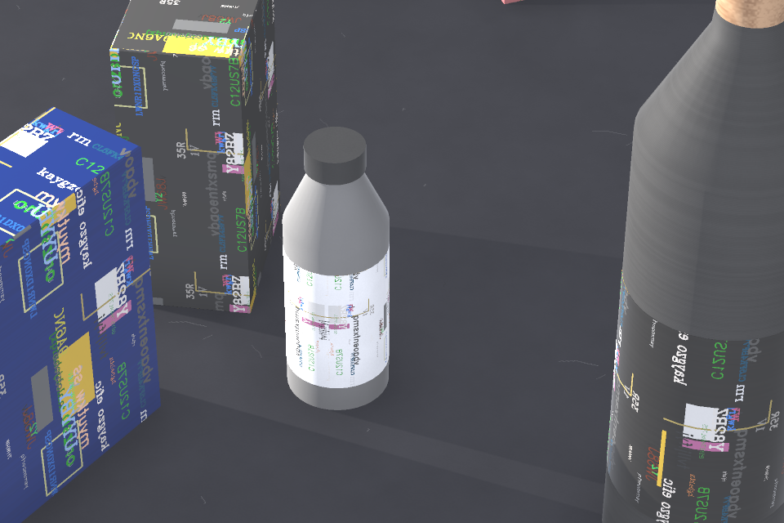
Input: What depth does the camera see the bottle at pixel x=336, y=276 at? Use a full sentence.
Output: From the viewpoint of this photo, the bottle at pixel x=336, y=276 is 117.1 cm away.
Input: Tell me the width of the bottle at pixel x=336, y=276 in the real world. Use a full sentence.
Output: A gripper closing on the bottle at pixel x=336, y=276 needs an opening of about 5.2 cm.
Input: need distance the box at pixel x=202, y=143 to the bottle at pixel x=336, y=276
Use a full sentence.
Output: The distance from the box at pixel x=202, y=143 to the bottle at pixel x=336, y=276 is 10.7 cm.
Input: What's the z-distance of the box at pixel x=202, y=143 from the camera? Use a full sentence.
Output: From the lens, the box at pixel x=202, y=143 is about 121.8 cm away.
